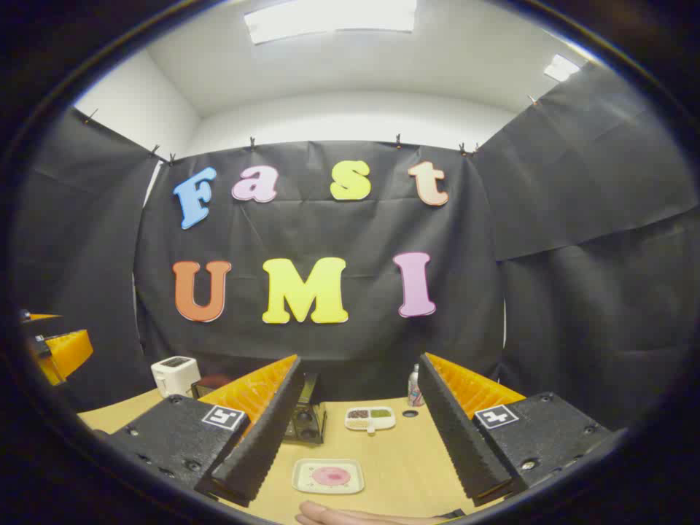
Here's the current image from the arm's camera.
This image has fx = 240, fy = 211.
**Question:** I want to know how far the white toaster seen at column 175, row 374 is from the camera. [centimeters] Round it.
**Answer:** 58 centimetres, roughly.

**Question:** Identify the one closer to the camera: point column 312, row 125 or the divided white dish seen at column 370, row 418.
**Answer:** That's the divided white dish seen at column 370, row 418.

**Question:** Tell me which of point column 228, row 138 and point column 325, row 354 is more distant from the lens.
**Answer:** Probably point column 228, row 138.

**Question:** Estimate depth: point column 222, row 309. [centimeters] Round it.
**Answer:** 89 centimetres.

**Question:** Depth estimate for point column 371, row 305, please. [centimeters] Round it.
**Answer:** I'd estimate 92 centimetres.

